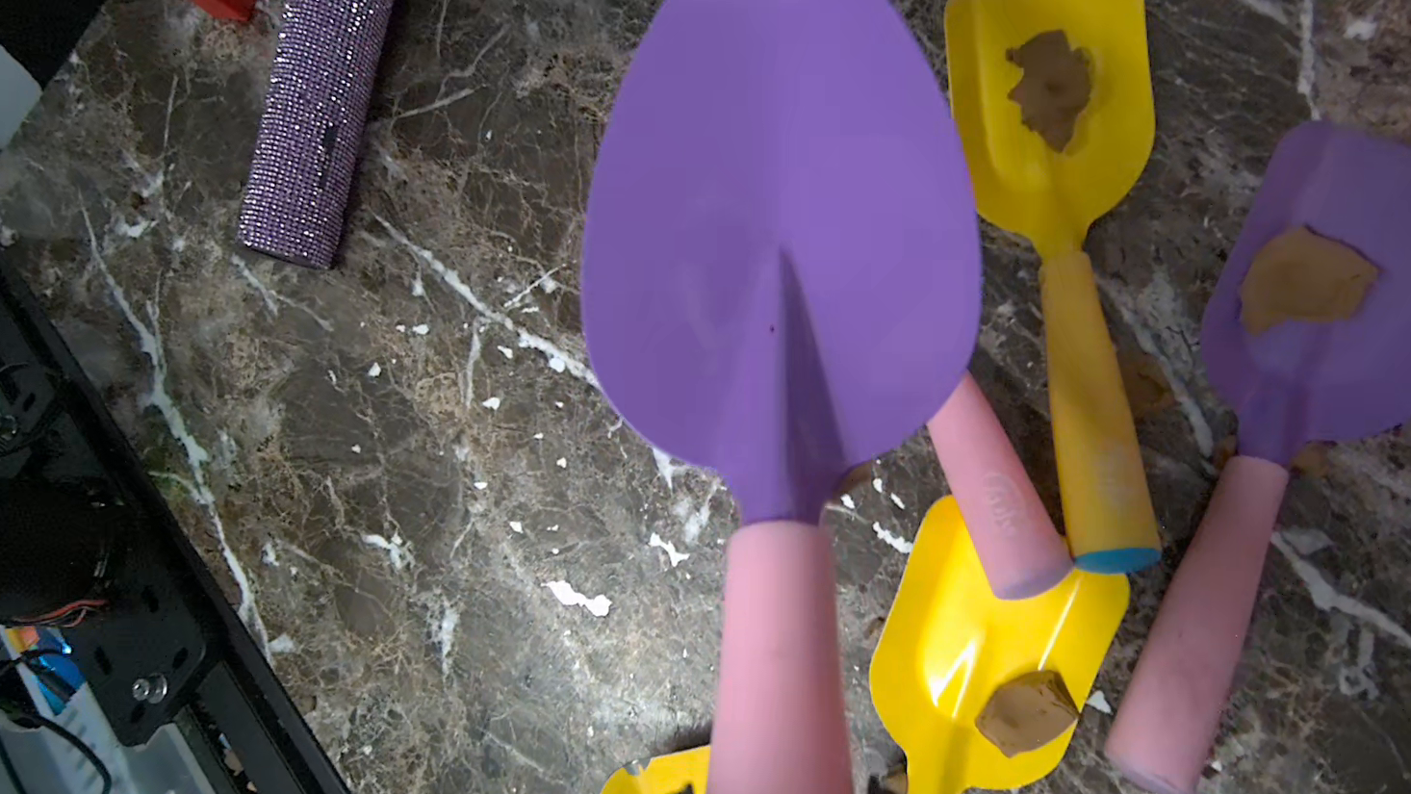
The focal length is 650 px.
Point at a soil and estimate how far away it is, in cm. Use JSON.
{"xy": [1050, 90], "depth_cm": 23.5}
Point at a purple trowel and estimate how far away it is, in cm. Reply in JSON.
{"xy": [781, 190], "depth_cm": 10.5}
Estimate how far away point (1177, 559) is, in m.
0.223
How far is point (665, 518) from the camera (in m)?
0.270
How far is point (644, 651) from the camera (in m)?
0.267
